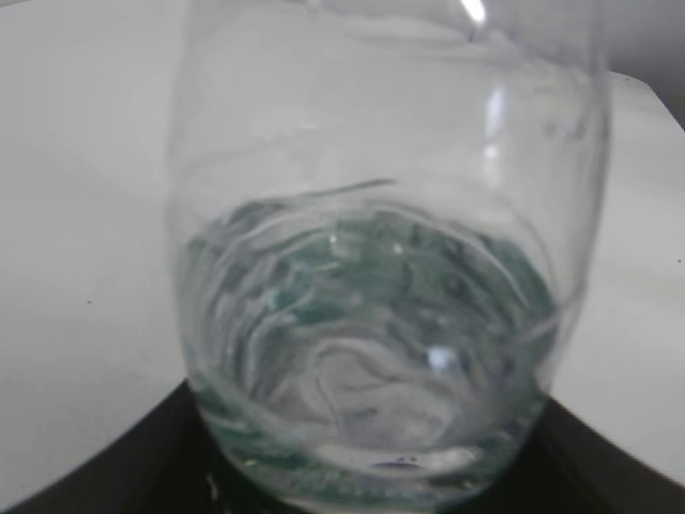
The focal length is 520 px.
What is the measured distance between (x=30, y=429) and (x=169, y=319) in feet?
0.177

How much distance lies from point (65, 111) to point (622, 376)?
0.978 feet

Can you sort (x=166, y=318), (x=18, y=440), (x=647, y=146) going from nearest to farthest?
(x=18, y=440) → (x=166, y=318) → (x=647, y=146)

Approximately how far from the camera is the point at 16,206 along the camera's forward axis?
224 mm

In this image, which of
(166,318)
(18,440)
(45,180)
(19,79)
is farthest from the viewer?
(19,79)

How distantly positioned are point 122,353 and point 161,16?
332 mm

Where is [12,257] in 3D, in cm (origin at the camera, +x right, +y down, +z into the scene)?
(-12.5, 0.7, 20.1)

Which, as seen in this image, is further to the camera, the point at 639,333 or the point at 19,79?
the point at 19,79

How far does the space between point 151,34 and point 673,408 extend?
389 mm

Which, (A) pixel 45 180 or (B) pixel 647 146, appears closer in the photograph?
(A) pixel 45 180

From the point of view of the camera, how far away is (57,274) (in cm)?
19.9

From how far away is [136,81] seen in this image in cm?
33.0

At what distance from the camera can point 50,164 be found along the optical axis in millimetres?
250

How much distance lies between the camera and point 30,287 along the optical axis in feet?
0.628

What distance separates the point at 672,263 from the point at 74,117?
1.057ft

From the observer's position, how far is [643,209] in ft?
1.015

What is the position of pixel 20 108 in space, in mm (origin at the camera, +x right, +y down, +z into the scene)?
(-172, -70, 284)

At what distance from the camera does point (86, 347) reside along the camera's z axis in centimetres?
17.6

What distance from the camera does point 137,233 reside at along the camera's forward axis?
223mm

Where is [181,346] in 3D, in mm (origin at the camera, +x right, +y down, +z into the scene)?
(-55, 37, 181)

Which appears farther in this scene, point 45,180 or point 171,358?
point 45,180

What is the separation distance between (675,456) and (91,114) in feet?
1.016

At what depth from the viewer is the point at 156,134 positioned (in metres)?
0.288
